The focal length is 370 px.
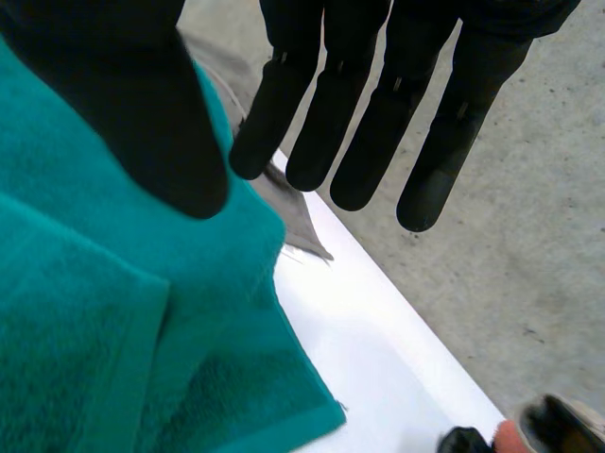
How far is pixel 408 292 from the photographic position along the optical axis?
596 millimetres

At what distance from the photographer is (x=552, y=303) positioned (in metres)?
0.489

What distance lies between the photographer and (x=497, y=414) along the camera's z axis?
52.0 centimetres

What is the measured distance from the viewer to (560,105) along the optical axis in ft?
1.510

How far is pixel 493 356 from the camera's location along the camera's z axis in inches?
21.03

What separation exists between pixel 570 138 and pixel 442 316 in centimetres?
29.7

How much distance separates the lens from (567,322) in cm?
48.2

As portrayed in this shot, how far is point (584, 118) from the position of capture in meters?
0.448

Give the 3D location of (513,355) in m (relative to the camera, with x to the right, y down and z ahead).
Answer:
(0.303, 0.186, 0.521)

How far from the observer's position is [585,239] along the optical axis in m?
0.462

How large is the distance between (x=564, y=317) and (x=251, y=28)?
69.3 centimetres

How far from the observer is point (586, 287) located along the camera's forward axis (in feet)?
1.532

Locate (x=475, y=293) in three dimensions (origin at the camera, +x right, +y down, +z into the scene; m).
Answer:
(0.257, 0.102, 0.539)

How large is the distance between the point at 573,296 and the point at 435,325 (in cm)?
18.5

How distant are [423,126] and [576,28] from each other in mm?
204

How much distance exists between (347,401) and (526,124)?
1.376 ft

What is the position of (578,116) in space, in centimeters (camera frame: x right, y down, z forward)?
(34.2, -13.1, 45.2)

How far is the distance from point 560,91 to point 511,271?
23.9 cm
